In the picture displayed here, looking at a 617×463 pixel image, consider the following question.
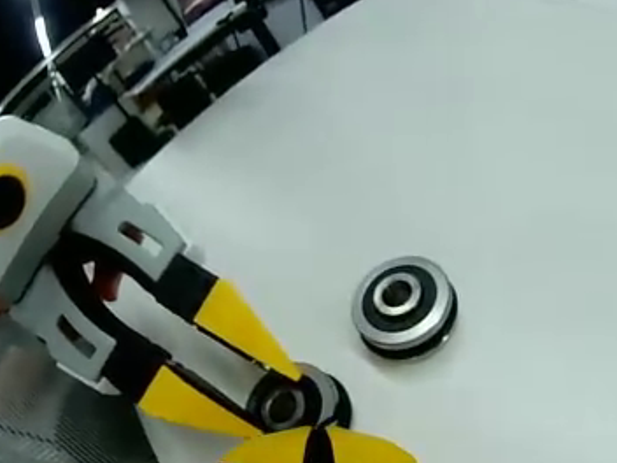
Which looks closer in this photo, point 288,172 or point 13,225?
point 13,225

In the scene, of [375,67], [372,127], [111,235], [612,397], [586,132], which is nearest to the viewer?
[612,397]

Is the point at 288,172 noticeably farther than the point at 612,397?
Yes

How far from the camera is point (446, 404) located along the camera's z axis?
120mm

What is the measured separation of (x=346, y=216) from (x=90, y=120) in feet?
12.515

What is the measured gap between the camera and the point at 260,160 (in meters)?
0.332

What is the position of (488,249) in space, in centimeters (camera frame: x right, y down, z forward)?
(8.2, 0.8, 15.6)

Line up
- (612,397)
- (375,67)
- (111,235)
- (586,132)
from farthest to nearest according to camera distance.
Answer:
1. (375,67)
2. (586,132)
3. (111,235)
4. (612,397)

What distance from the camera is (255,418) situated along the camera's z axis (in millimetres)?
130

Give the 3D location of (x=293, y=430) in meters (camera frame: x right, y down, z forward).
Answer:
(-0.005, 0.057, 0.097)

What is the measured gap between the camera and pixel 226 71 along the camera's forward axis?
2513mm

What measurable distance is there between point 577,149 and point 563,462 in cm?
16.2

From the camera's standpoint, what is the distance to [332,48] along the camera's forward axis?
1.609 ft

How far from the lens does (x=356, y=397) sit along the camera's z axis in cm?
14.0

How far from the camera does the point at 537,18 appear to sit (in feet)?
0.968

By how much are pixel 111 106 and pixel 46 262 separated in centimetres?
372.8

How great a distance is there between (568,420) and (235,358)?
0.160 m

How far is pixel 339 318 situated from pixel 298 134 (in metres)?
0.209

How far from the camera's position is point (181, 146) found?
1.662 ft

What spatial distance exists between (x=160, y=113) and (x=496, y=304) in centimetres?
396.0

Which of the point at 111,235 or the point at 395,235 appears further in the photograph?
the point at 395,235

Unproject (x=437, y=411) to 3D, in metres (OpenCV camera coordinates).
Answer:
(0.048, 0.066, 0.120)

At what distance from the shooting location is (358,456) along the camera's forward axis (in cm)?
8.0
